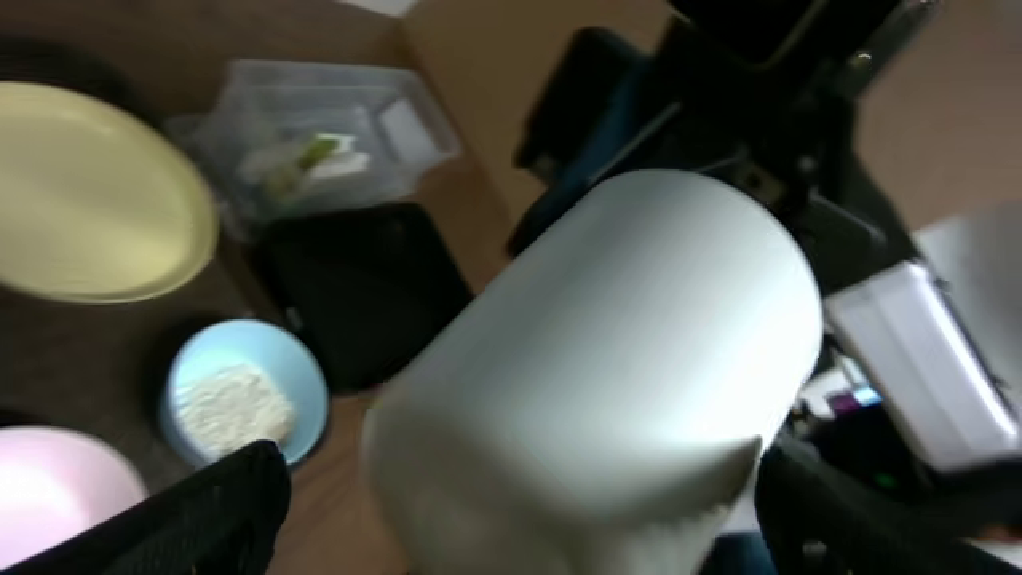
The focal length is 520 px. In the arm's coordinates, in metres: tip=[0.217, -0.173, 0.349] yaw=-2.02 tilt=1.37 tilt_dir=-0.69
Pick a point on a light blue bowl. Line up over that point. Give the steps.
Light blue bowl: at (235, 342)
Where the gripper would land: (509, 471)
Offset right in the picture ≈ 0.034 m, after correcting for the viewing angle (in raw pixels, the point is left of the landing spot)
Offset up in the picture ≈ 0.223 m
Picture right, in the arm's axes = (cos(yaw), sin(yaw)) = (cos(-2.02), sin(-2.02)) = (-0.434, -0.901)
Picture up, in the arm's axes = (-sin(yaw), cos(yaw)) = (0.901, -0.434)
Move = offset right × picture right + offset up × picture up = 0.034 × (-0.434, -0.901) + 0.223 × (0.901, -0.434) = (0.186, -0.127) m
Goal = tip + move = (0.217, -0.173) + (0.186, -0.127) = (0.403, -0.300) m
Distance to move = √(0.186² + (-0.127)²) = 0.225 m
Lined up before moving (within 0.02 m)? 0.225 ≥ 0.02, so no
